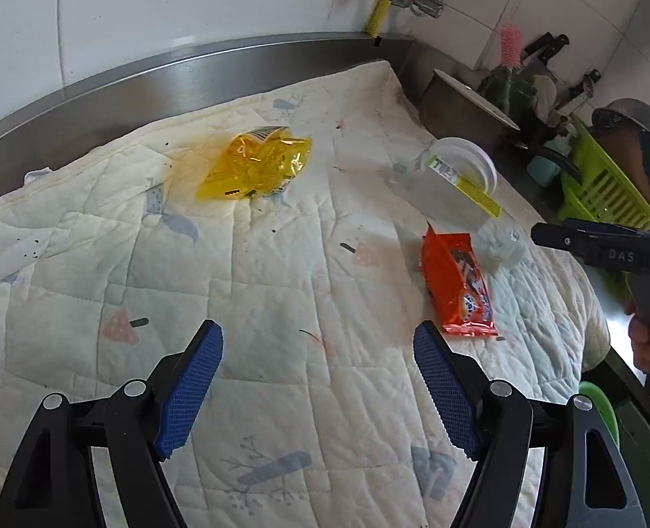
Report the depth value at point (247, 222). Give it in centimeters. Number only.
26.2
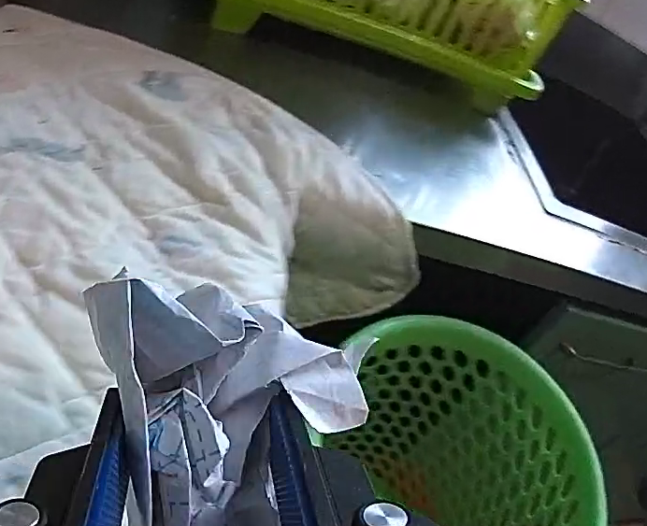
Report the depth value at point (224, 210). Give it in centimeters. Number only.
34.3
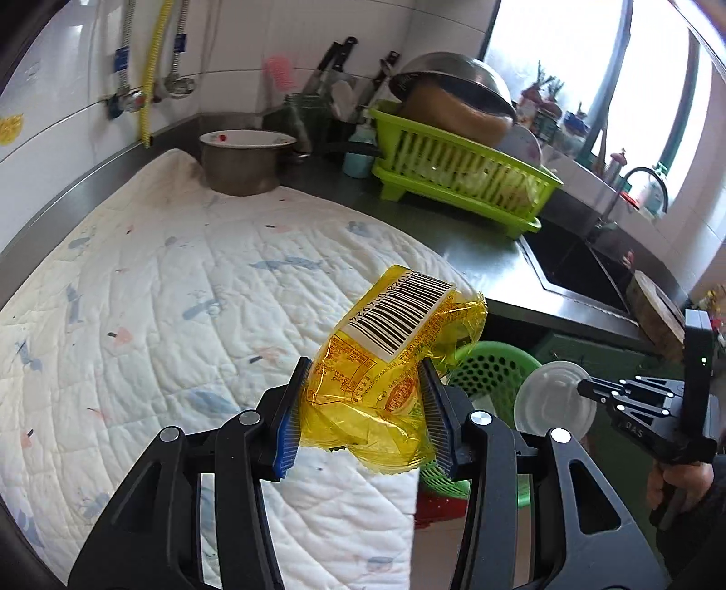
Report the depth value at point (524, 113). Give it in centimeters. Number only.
63.4
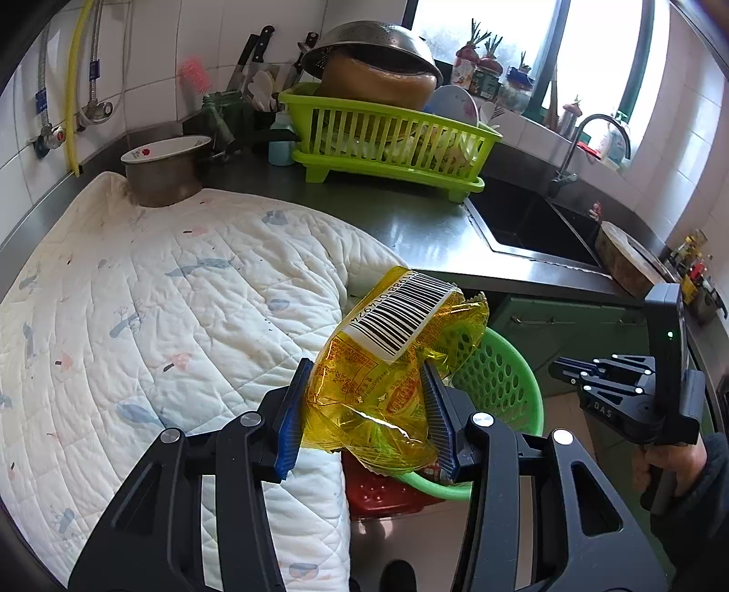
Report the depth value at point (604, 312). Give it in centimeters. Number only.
53.6
